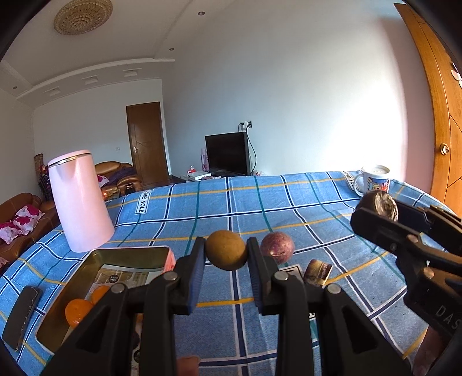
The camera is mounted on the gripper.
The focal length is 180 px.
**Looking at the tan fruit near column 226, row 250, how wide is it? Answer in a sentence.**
The estimated width of the tan fruit near column 226, row 250 is 0.026 metres.

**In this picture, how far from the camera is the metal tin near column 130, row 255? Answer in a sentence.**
The z-distance from the camera to the metal tin near column 130, row 255 is 0.233 metres.

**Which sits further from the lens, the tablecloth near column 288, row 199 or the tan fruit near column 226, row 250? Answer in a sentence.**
Given the tan fruit near column 226, row 250 and the tablecloth near column 288, row 199, the farther one from the lens is the tablecloth.

